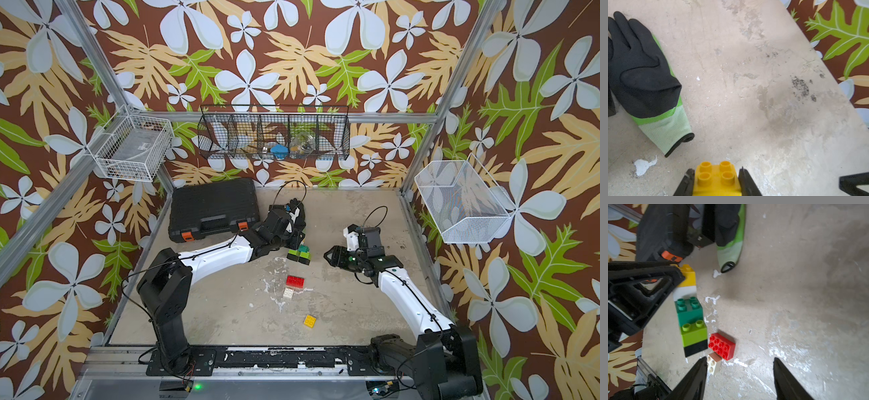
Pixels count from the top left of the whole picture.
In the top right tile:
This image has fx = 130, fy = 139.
[request] How far off is pixel 662,125 from the black-and-green glove near 640,75?
[reply] ~8.4 cm
[request] i need the depth for pixel 646,118
[reply] ~17.5 cm
[request] What is the Euclidean distance between pixel 653,24 and pixel 626,4?
[reply] ~6.8 cm
[request] Need depth of pixel 626,4 from the camera.
[reply] ~24.2 cm
[request] Does pixel 662,125 appear closer to the camera than pixel 653,24 in this picture?
[reply] Yes
[request] What depth would a depth sensor at the camera report for the black-and-green glove near 640,75?
[reply] ~18.7 cm
[request] Which is more close to camera, pixel 696,156 or pixel 743,43?
[reply] Pixel 696,156
